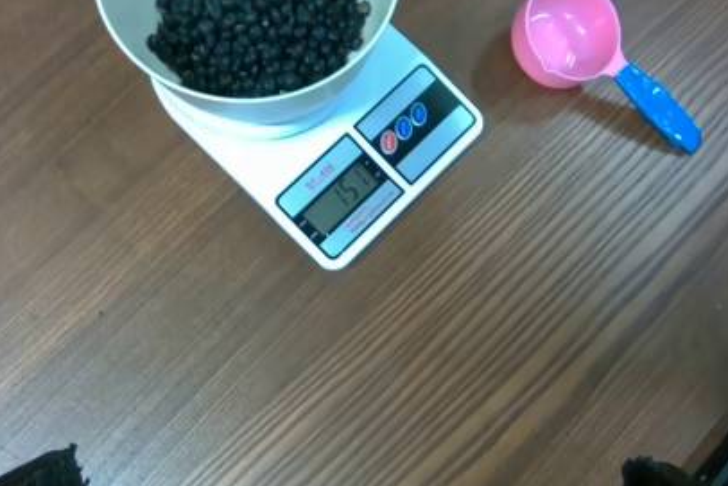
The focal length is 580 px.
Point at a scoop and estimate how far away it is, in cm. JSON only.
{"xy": [567, 26], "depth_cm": 41.3}
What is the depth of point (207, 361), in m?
0.377
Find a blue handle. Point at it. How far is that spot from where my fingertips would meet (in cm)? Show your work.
Where the fingertips would meet: at (362, 485), depth ≈ 9.5 cm
Blue handle: at (650, 97), depth ≈ 39.7 cm
Ahead = object depth − fingertip depth = 39.7 − 9.5 = 30.2 cm
Right of the fingertips ≈ 19.5 cm
Down from the fingertips ≈ -15.9 cm
Distance = √(ahead² + right² + down²) = √(30.2² + 19.5² + (-15.9)²) = 39.3 cm
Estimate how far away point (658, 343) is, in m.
0.397
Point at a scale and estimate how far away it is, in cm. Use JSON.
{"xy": [336, 171], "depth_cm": 38.1}
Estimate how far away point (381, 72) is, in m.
0.392
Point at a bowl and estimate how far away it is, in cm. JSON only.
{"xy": [277, 108], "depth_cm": 31.6}
